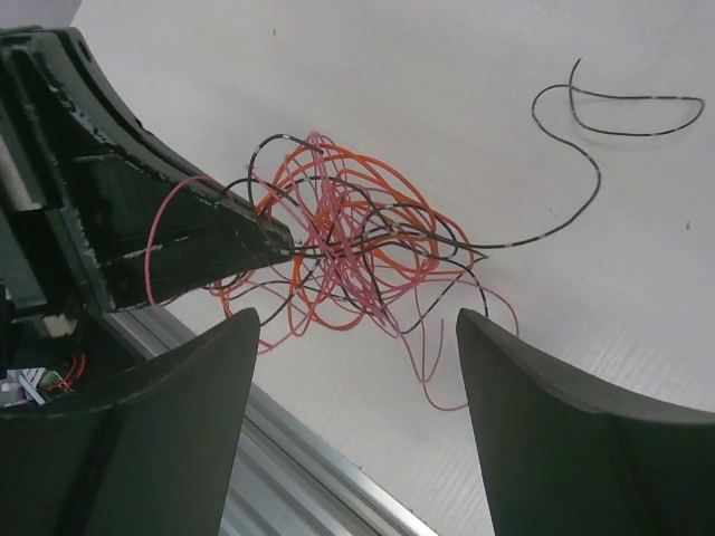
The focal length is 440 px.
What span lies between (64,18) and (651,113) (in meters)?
0.640

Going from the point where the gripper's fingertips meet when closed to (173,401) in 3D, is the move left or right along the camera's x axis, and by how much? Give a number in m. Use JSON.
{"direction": "left", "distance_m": 0.036}

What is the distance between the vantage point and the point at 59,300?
0.155 m

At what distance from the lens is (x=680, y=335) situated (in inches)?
10.44

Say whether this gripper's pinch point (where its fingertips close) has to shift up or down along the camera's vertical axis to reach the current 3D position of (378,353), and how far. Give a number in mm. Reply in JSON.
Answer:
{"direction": "down", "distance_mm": 46}

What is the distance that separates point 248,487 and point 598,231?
1.061ft

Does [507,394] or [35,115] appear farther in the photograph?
[35,115]

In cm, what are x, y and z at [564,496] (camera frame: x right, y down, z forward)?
(3.3, 3.9, 7.3)

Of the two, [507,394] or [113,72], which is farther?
[113,72]

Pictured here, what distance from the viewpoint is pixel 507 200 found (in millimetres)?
311

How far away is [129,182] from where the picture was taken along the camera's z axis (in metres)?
0.155

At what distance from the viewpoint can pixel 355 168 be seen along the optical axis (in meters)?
0.354

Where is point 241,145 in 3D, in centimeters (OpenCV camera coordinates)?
(-11.4, -11.1, 39.6)

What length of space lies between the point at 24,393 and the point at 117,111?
17.87 inches

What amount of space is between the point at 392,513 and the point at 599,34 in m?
0.369

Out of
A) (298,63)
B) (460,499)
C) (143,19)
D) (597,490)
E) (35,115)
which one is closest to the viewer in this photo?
(597,490)

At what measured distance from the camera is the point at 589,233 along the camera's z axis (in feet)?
0.954

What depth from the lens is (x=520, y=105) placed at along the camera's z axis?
320 mm

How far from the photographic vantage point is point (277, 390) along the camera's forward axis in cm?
34.8

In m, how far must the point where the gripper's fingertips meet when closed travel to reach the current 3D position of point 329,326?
0.195

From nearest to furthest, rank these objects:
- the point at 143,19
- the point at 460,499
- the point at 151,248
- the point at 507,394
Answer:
1. the point at 507,394
2. the point at 151,248
3. the point at 460,499
4. the point at 143,19

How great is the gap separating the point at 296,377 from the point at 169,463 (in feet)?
0.881

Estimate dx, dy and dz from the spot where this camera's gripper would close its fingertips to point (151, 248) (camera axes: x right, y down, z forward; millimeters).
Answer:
(-84, -25, 22)

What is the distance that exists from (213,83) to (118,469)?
0.427 meters

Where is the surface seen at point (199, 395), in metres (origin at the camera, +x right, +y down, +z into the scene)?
(-0.037, 0.028, 0.095)

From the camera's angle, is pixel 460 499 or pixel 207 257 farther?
pixel 460 499

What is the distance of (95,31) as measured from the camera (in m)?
0.492
